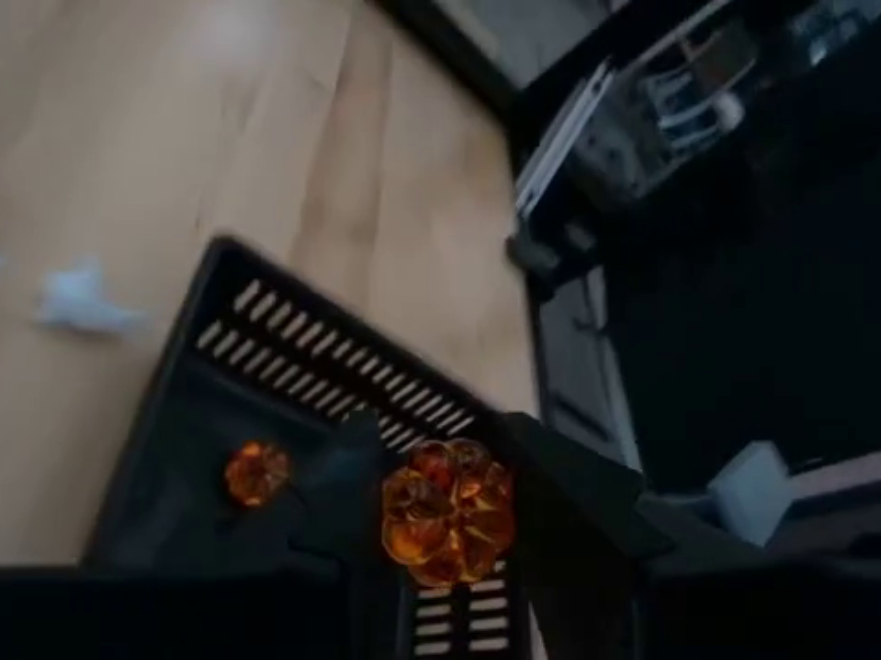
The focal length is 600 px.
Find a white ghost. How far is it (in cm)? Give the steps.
Position in the image: (76, 308)
Edges: (88, 331), (100, 266)
Span in the image = √((100 - 88)² + (331 - 266)²) = 66 px
Real span ≈ 2.3 cm
Distance = focal length × real span / span in the image = 600 × 2.3 / 66 = 20.9 cm
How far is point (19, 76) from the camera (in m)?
0.228
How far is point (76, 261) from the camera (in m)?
0.212
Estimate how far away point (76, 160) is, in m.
0.230
